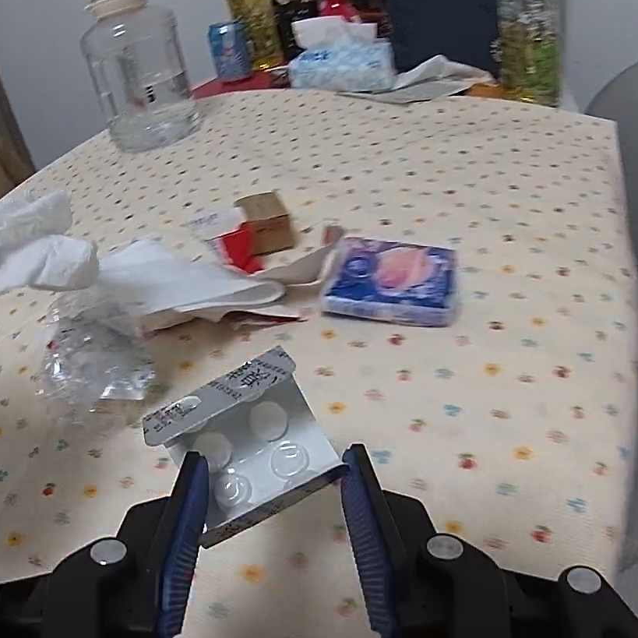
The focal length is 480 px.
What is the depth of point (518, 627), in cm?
6.1
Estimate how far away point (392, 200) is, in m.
0.35
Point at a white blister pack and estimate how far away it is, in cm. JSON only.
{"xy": [255, 431], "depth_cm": 12.3}
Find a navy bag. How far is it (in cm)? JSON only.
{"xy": [442, 5], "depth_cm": 52.5}
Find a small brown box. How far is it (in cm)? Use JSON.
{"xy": [264, 209], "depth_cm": 31.8}
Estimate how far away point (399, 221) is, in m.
0.33
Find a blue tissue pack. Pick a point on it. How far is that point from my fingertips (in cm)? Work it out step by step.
Where the fingertips would meet: pixel (275, 470), depth ≈ 12.9 cm
Blue tissue pack: pixel (381, 280), depth ≈ 25.5 cm
Ahead = object depth - fingertip depth = 25.5 - 12.9 = 12.6 cm
Right of the fingertips ≈ 5.9 cm
Down from the fingertips ≈ -6.8 cm
Straight-line distance = √(ahead² + right² + down²) = √(12.6² + 5.9² + (-6.8)²) = 15.5 cm
